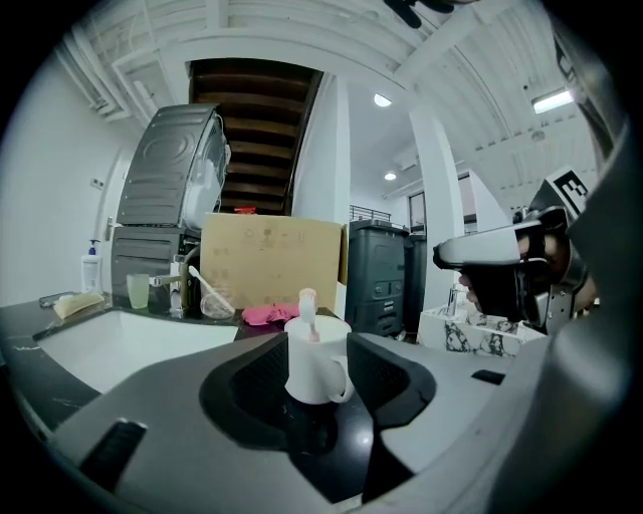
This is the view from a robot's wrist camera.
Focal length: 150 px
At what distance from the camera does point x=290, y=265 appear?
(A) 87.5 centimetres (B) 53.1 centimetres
(B)
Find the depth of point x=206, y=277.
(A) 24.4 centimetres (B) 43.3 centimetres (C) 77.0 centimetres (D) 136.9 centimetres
(B)
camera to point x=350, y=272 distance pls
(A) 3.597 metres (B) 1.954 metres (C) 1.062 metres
(C)
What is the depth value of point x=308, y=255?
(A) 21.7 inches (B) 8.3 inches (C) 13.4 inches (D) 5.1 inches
(A)
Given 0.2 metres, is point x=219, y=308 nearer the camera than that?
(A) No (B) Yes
(A)
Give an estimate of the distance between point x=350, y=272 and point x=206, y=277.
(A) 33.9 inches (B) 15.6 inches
(A)
